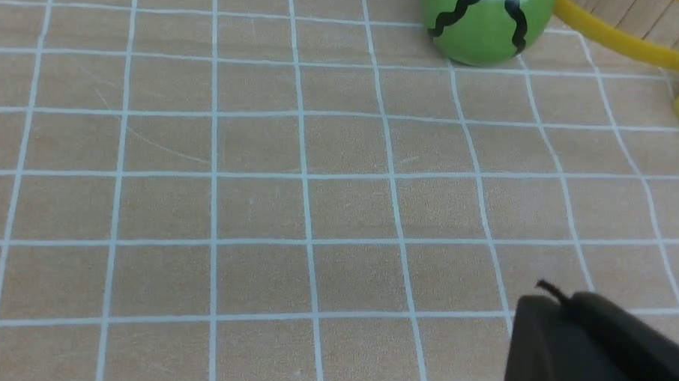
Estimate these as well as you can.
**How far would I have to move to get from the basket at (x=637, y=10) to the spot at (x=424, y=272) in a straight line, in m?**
Around 0.222 m, point to point.

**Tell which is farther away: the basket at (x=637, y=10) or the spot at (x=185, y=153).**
That's the basket at (x=637, y=10).

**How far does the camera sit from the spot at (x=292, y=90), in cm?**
The depth is 39.0 cm.

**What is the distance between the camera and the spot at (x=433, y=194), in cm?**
I'd say 37.0 cm.

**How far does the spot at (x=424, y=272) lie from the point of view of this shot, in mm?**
That's 346 mm.

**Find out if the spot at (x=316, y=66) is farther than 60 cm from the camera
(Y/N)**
N.

